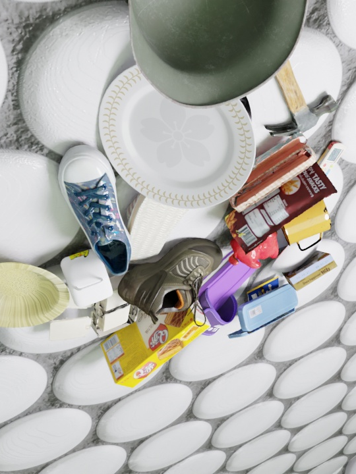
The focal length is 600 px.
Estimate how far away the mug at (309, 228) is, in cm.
121.6
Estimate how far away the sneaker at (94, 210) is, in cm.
96.9
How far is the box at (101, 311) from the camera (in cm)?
118.6
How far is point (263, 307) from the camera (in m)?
1.377
